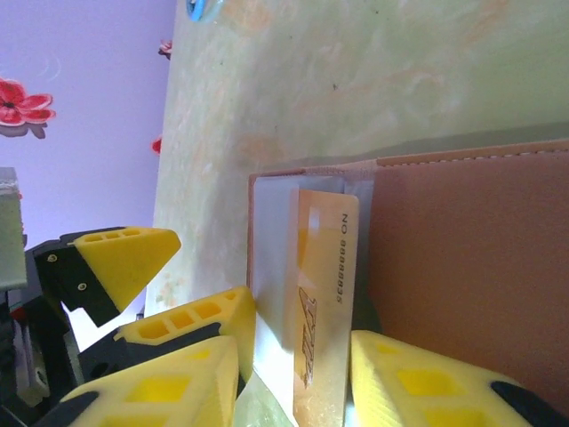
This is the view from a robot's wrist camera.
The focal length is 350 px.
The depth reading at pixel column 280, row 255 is 141 millimetres.
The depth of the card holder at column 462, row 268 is 85 millimetres.
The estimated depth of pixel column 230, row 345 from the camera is 86 millimetres.
